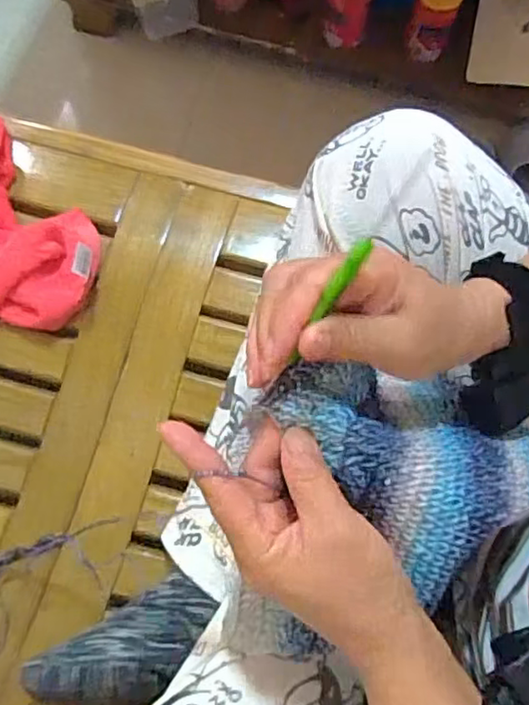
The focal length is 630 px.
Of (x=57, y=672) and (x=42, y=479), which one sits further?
(x=42, y=479)

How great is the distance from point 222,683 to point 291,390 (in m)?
0.191

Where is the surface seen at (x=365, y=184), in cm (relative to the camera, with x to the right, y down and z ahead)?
(6.9, -11.5, 41.5)

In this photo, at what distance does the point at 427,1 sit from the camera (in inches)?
32.64

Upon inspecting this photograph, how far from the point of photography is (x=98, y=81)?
1.131 metres

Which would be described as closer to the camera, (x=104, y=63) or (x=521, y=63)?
(x=521, y=63)

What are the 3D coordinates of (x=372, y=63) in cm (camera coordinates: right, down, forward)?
(16.4, -43.8, 90.8)

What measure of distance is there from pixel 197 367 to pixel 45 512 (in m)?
0.184

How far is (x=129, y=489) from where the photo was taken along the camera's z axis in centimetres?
58.8

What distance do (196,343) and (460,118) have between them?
63.4cm

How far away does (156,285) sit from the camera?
60.7 centimetres

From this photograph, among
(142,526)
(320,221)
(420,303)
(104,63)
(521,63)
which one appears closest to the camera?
(420,303)

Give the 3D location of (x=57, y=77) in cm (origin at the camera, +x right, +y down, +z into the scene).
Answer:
(-36.6, -49.4, 111.0)

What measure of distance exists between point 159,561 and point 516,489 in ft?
1.146

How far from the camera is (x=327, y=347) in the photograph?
28.3 cm

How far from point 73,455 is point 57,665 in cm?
17.9

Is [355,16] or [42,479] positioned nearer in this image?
[42,479]

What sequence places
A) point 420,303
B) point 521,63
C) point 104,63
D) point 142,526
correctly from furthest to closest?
point 104,63 > point 521,63 > point 142,526 > point 420,303

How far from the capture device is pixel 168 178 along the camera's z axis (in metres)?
0.640

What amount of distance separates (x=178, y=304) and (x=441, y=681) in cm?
40.4

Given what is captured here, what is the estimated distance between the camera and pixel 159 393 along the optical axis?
23.69 inches

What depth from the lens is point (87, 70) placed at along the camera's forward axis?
1.104 meters

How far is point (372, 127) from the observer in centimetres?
41.9
